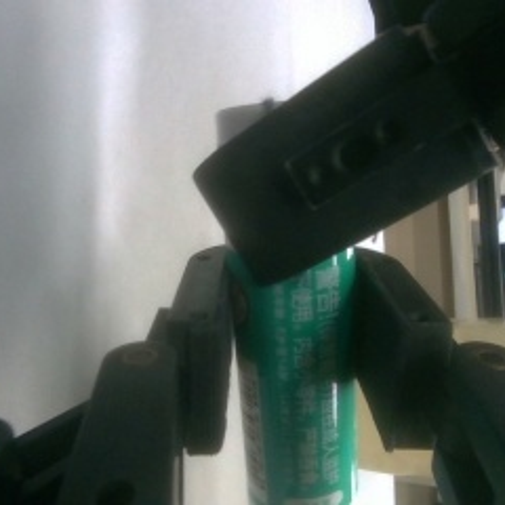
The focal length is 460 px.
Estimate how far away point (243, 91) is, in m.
0.198
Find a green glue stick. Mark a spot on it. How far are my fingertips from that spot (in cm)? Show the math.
Where the fingertips would meet: at (285, 279), depth: about 11.2 cm
Green glue stick: at (291, 312), depth: about 8.0 cm
Forward = object depth - fingertip depth = 8.0 - 11.2 = -3.2 cm
Right of the fingertips: about -0.2 cm
Down from the fingertips: about 0.4 cm
Straight-line distance = sqrt(forward^2 + right^2 + down^2) = sqrt((-3.2)^2 + (-0.2)^2 + 0.4^2) = 3.2 cm
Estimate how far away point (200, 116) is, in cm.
16.5
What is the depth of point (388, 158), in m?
0.064
